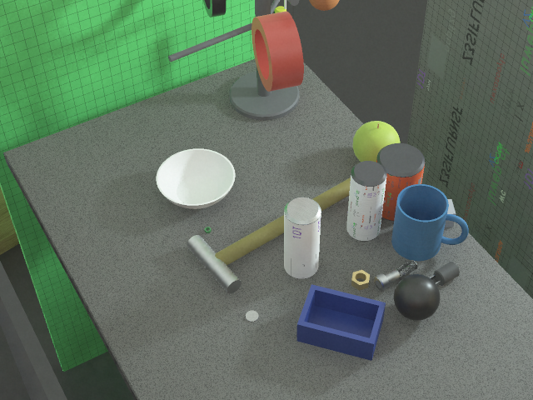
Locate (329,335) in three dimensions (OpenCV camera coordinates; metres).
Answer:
(0.088, 0.189, 1.254)

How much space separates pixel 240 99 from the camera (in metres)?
1.62

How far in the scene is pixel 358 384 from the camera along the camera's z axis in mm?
1241

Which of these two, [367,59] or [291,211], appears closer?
[291,211]

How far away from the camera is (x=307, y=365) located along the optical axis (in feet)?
4.14

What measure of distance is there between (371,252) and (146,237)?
35.6cm

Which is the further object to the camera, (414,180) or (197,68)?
(197,68)

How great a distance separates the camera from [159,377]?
1.25m

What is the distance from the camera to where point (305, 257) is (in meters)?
1.32

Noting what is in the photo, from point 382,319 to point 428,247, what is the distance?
144 millimetres

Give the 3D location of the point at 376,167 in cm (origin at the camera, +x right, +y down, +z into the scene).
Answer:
(16.3, -4.8, 133.6)

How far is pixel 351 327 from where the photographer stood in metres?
1.30

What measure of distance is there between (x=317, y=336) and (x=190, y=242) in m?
0.26

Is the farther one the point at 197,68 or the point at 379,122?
the point at 197,68

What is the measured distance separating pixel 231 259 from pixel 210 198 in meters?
0.14

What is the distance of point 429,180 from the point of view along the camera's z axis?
2177mm

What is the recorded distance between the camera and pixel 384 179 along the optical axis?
1324mm
